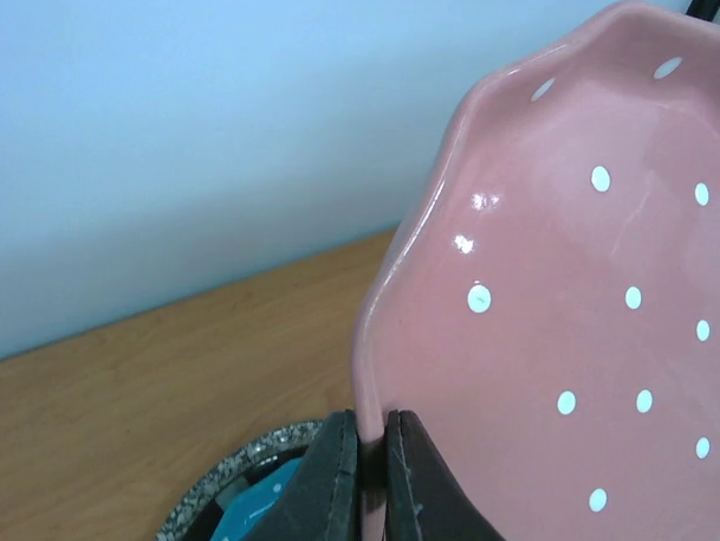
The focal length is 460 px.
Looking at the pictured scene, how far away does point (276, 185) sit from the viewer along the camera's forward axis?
1.713 ft

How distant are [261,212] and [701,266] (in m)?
0.457

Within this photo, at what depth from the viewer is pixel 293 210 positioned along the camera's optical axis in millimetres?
558

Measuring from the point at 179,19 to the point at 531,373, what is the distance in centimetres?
39.0

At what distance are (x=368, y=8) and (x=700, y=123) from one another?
14.92 inches

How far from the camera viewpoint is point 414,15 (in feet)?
1.545

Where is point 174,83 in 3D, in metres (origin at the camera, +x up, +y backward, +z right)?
(0.162, -0.400, -0.161)

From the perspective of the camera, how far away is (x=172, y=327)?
0.514 meters

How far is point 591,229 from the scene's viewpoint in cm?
12.8

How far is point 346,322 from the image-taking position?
0.533m

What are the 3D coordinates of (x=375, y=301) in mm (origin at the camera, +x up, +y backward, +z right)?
(-6, -92, 3)

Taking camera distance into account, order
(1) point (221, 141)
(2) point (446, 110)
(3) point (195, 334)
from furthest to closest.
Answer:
(2) point (446, 110) > (3) point (195, 334) > (1) point (221, 141)

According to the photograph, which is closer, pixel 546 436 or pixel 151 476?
pixel 546 436

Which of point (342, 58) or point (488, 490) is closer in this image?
point (488, 490)

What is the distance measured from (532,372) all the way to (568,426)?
0.065 feet

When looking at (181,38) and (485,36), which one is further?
(485,36)

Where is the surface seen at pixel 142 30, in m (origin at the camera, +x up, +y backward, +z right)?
(0.190, -0.363, -0.172)

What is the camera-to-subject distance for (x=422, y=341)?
10.8 cm

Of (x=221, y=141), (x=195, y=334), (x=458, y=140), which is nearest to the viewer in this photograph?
(x=458, y=140)

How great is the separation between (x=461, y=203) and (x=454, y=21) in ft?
1.536

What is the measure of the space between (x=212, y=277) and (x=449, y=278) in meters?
0.493

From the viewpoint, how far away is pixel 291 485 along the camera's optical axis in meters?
0.064

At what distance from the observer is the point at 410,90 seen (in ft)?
1.739
